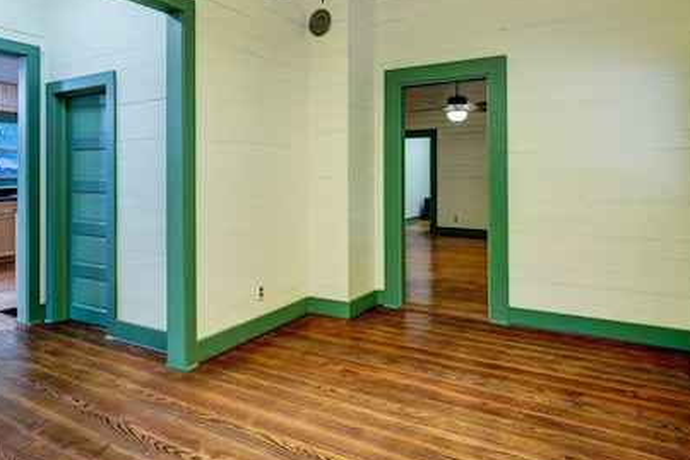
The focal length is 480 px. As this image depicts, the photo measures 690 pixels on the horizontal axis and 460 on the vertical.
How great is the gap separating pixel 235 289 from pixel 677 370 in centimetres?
291

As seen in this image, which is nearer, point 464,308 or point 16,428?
point 16,428

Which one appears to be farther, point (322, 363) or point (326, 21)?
point (326, 21)

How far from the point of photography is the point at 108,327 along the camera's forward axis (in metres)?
3.64

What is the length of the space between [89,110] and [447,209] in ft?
24.4

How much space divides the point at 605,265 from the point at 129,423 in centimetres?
327

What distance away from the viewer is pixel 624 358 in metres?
3.23

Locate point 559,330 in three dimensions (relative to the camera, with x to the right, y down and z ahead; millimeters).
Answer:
(1657, 767, 3760)

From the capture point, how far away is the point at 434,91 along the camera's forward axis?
9261mm

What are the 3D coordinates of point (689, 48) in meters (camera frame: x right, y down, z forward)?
(2.34, -1.24, 3.14)

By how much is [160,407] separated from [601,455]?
2.16m

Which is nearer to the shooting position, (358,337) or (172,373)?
(172,373)

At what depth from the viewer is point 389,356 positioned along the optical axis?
3.32 meters

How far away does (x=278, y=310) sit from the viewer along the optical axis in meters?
3.88

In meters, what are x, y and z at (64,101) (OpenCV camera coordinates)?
(-2.34, -1.08, 3.89)

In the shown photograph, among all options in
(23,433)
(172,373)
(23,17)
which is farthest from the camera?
(23,17)

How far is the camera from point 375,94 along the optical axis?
4.33 m

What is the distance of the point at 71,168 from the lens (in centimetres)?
395

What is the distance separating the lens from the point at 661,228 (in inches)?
131

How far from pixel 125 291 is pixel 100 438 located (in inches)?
55.9

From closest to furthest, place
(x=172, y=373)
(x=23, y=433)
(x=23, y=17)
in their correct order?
(x=23, y=433), (x=172, y=373), (x=23, y=17)

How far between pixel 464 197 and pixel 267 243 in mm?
6708

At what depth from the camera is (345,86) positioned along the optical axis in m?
3.96
